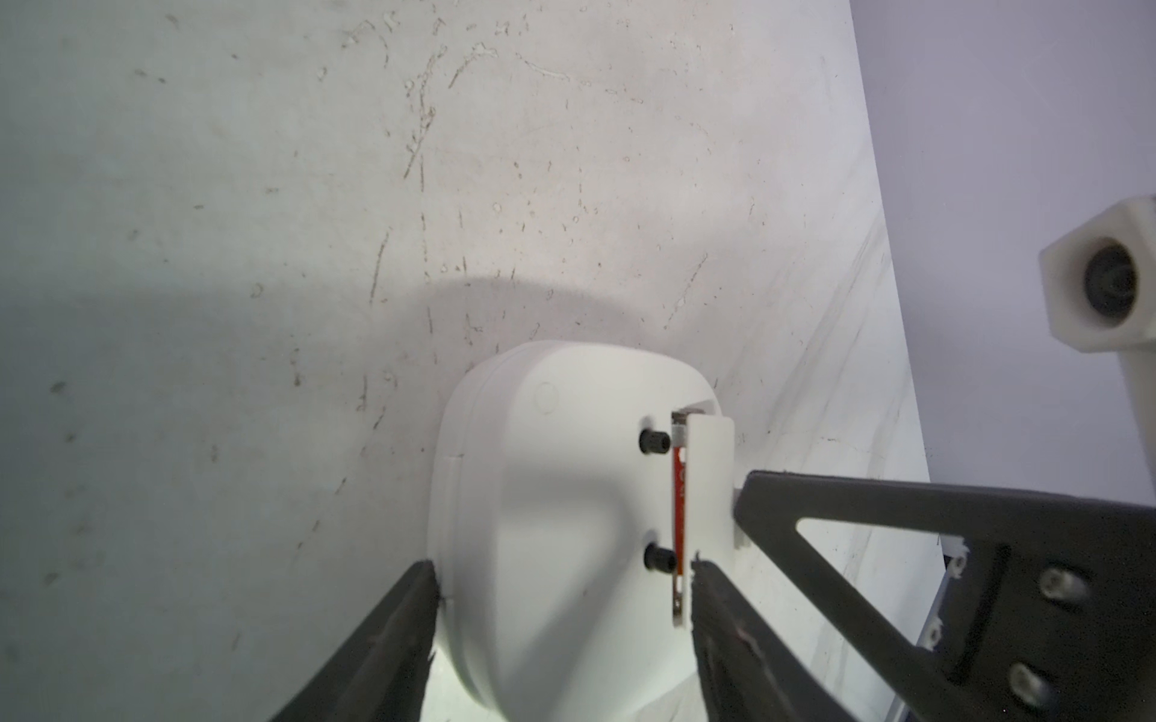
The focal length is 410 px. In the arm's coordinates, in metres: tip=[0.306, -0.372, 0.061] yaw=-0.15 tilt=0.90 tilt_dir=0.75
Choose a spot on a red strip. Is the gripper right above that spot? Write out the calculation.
Red strip: at (678, 494)
Spot straight below the gripper: (569, 585)
Error right in the picture ≈ 0.040 m
Error up in the picture ≈ 0.016 m
Picture right, in the arm's axes = (cos(yaw), sin(yaw)) = (cos(-0.15), sin(-0.15)) = (0.989, -0.149)
Picture up, in the arm's axes = (-sin(yaw), cos(yaw)) = (0.149, 0.989)
Move = error right * picture right + error up * picture up = 0.040 * (0.989, -0.149) + 0.016 * (0.149, 0.989) = (0.042, 0.010) m
Target = tip + move = (0.306, -0.372) + (0.042, 0.010) = (0.348, -0.362) m
Length of the move = sqrt(0.042^2 + 0.010^2) = 0.043 m
Lined up (within 0.02 m)? 0.043 >= 0.02, so no
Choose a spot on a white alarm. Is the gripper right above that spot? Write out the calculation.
White alarm: at (551, 501)
Spot straight below the gripper: (569, 585)
Error right in the picture ≈ -0.006 m
Error up in the picture ≈ 0.017 m
Picture right, in the arm's axes = (cos(yaw), sin(yaw)) = (cos(-0.15), sin(-0.15)) = (0.989, -0.149)
Picture up, in the arm's axes = (-sin(yaw), cos(yaw)) = (0.149, 0.989)
Move = error right * picture right + error up * picture up = -0.006 * (0.989, -0.149) + 0.017 * (0.149, 0.989) = (-0.003, 0.018) m
Target = tip + move = (0.306, -0.372) + (-0.003, 0.018) = (0.303, -0.354) m
Length of the move = sqrt((-0.003)^2 + 0.018^2) = 0.018 m
Lined up (within 0.02 m)? 0.018 < 0.02, so yes
